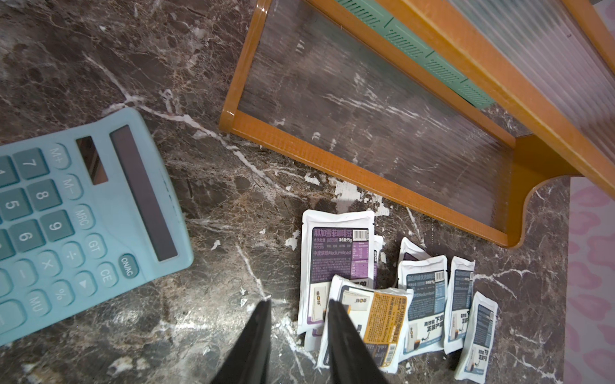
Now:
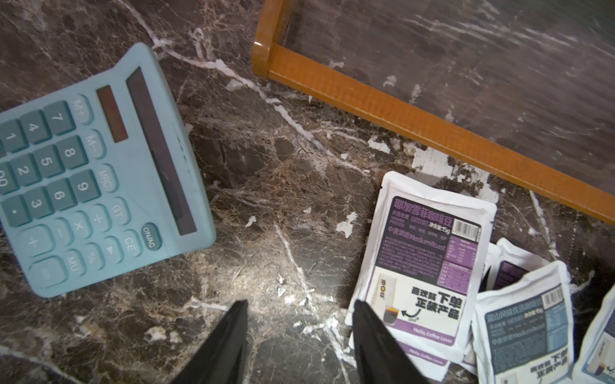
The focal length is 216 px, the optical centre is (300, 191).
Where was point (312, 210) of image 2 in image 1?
[266, 230]
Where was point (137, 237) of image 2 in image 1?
[114, 268]
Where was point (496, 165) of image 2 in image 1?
[384, 191]
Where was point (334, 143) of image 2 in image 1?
[280, 179]
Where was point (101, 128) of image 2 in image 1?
[79, 173]
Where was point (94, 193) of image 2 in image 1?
[68, 232]
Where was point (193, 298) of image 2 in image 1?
[162, 321]
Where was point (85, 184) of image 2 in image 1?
[58, 224]
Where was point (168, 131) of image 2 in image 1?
[154, 176]
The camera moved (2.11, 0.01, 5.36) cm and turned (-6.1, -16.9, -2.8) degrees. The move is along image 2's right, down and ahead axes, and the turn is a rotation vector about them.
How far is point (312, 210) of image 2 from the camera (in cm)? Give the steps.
Match in image 1: (266, 230)
Lens distortion: small
Corrected for the turn = (266, 230) rotated by (6.1, 16.9, 2.8) degrees = (329, 206)
Shift in x = 329 - 312 = 17 px
Pixels from centre = 329 - 300 = 29 px
Depth = (focal length * move right - pixels from centre * move ahead) / shift = (216 * 2.11 - 29 * 5.36) / 17 = (455.76 - 155.44) / 17 = 300.32 / 17 = 17.7 cm
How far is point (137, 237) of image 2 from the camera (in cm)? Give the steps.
Match in image 1: (114, 268)
Lens distortion: small
Corrected for the turn = (114, 268) rotated by (6.1, 16.9, 2.8) degrees = (205, 226)
Shift in x = 205 - 137 = 68 px
Pixels from centre = 205 - 300 = -95 px
Depth = (focal length * move right - pixels from centre * move ahead) / shift = (216 * 2.11 - (-95) * 5.36) / 68 = (455.76 - (-509.2)) / 68 = 964.96 / 68 = 14.2 cm
